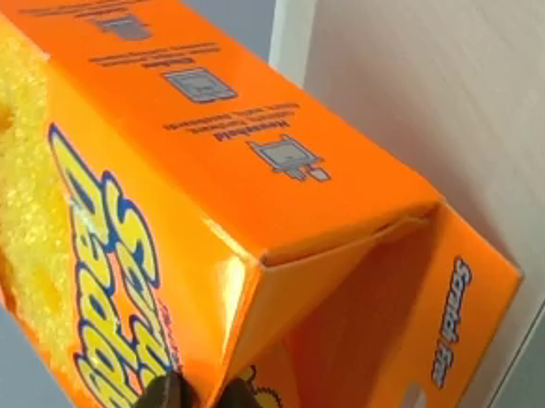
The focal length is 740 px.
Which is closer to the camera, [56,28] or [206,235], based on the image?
[206,235]

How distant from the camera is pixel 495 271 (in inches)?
4.55

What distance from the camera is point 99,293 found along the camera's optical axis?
0.506 feet

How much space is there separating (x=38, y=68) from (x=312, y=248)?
0.244ft

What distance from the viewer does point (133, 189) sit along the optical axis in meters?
0.13

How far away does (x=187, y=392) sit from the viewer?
13.2 cm

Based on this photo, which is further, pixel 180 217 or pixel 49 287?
pixel 49 287

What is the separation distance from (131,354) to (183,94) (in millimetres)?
54

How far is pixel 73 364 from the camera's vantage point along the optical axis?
0.18 meters

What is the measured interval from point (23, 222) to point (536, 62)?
0.403ft

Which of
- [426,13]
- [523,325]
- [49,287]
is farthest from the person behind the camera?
[49,287]

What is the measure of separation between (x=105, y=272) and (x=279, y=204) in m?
0.05

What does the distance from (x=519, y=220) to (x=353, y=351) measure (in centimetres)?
4.8

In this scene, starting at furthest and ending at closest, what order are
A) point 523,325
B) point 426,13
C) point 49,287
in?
point 49,287 > point 426,13 > point 523,325

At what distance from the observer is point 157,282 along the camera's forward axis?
0.13 meters

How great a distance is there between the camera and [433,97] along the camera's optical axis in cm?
14.5

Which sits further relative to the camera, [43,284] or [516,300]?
[43,284]

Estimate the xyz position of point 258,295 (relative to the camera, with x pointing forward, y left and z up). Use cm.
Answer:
(10.9, 0.2, -1.4)

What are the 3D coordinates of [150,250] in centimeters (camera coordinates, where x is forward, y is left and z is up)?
(13.0, 2.2, -0.8)

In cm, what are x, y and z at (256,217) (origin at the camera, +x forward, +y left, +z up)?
(11.3, 0.3, -0.2)

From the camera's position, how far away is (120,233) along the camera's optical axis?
0.454ft

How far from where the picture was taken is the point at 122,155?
0.425 feet

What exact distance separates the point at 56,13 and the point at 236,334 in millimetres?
87
